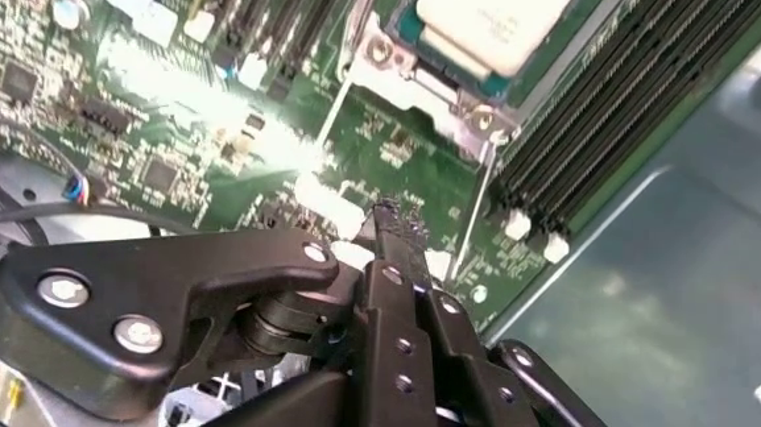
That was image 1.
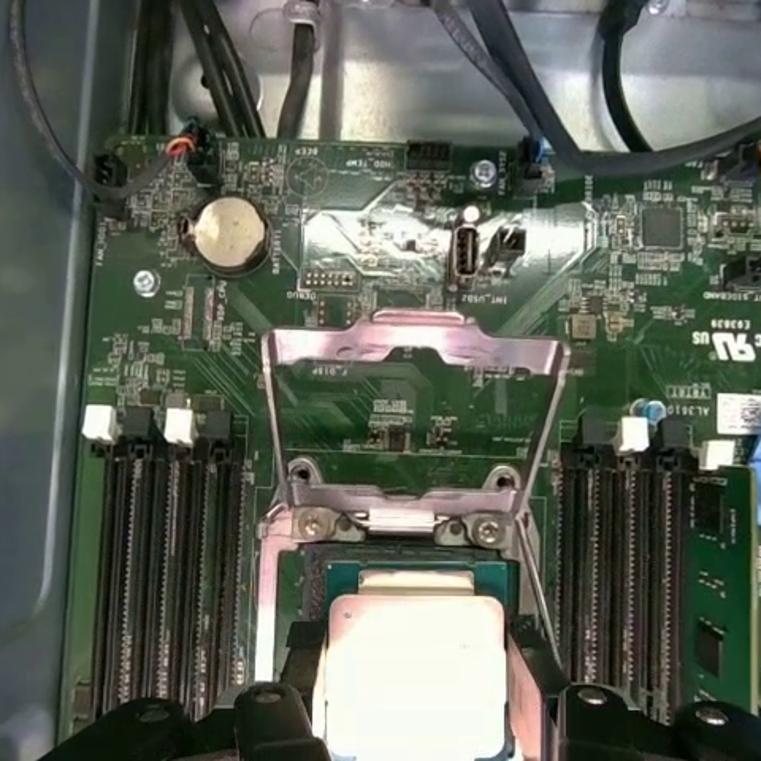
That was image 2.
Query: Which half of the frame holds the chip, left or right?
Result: right
